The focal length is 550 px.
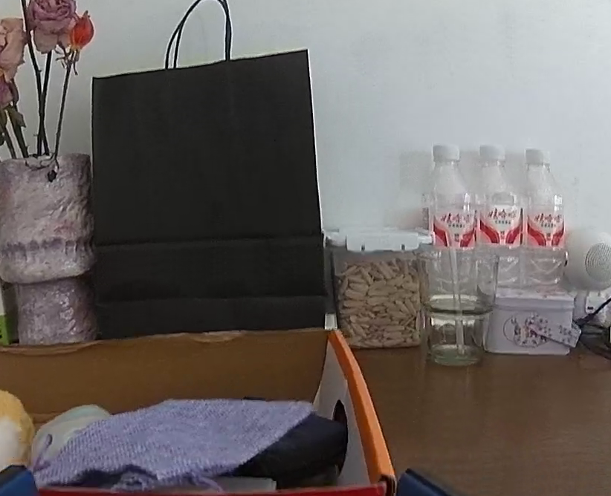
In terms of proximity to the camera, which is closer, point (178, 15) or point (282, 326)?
point (282, 326)

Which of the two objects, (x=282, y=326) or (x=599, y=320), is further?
(x=599, y=320)

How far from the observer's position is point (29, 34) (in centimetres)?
50.9

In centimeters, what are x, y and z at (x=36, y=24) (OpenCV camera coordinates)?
(-26.8, -24.7, 49.8)

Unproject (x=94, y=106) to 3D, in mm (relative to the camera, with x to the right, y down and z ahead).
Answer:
(-235, -170, 589)

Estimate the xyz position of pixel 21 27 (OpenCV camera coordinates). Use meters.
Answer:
(-0.285, -0.247, 0.499)

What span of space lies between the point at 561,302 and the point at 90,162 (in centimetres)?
56.9

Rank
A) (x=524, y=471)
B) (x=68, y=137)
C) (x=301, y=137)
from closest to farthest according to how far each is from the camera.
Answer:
1. (x=524, y=471)
2. (x=301, y=137)
3. (x=68, y=137)

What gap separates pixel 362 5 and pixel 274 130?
24.2cm

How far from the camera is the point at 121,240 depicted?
1.938ft

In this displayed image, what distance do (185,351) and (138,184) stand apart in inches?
10.21

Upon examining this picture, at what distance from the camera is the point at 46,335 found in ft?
1.978

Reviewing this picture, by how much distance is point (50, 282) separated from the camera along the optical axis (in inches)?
23.63

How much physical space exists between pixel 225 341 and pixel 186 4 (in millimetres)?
486

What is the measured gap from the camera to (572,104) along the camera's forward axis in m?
0.675

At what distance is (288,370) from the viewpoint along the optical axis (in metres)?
0.406

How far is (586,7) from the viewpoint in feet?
2.173

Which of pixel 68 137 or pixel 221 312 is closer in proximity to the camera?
pixel 221 312

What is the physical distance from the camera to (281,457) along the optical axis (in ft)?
0.815

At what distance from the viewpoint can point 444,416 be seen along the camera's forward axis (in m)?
0.412

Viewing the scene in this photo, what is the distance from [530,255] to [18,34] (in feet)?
2.076

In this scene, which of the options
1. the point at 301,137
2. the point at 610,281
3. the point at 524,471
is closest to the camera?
the point at 524,471

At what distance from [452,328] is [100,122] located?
442mm
